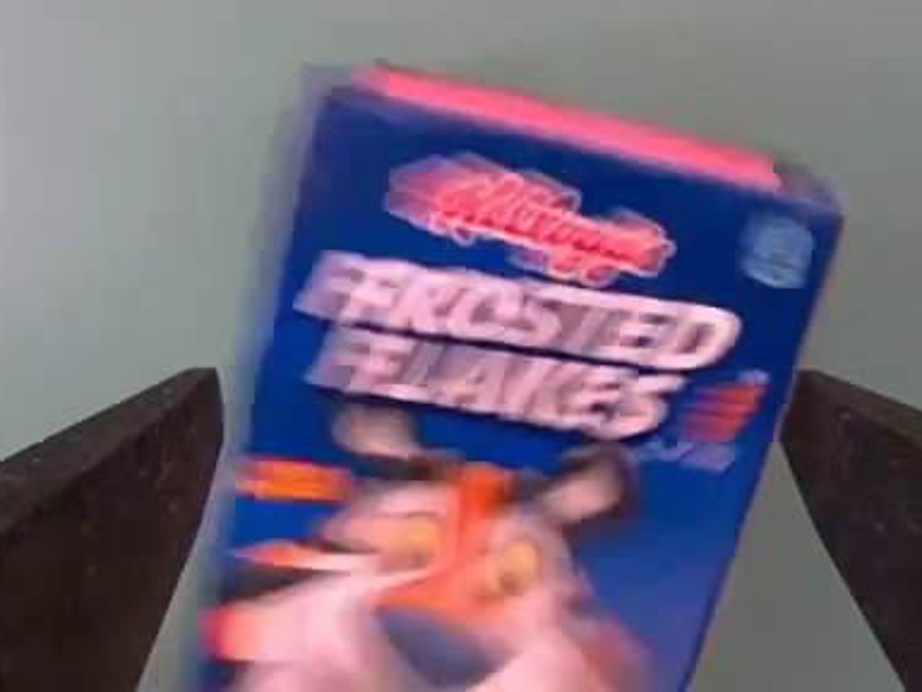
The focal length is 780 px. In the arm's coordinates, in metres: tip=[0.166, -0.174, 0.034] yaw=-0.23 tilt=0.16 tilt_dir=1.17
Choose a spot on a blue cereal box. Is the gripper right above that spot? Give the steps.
Blue cereal box: at (558, 260)
Where the gripper would land: (506, 403)
Error right in the image ≈ 0.005 m
Error up in the image ≈ 0.022 m
Image right, in the arm's axes = (cos(yaw), sin(yaw)) = (cos(-0.23), sin(-0.23)) = (0.974, -0.228)
Image up, in the arm's axes = (-sin(yaw), cos(yaw)) = (0.228, 0.974)
Move = error right * image right + error up * image up = 0.005 * (0.974, -0.228) + 0.022 * (0.228, 0.974) = (0.010, 0.020) m
Target = tip + move = (0.166, -0.174) + (0.010, 0.020) = (0.176, -0.154) m
Length of the move = sqrt(0.010^2 + 0.020^2) = 0.022 m
Lined up (within 0.02 m)? 0.022 >= 0.02, so no
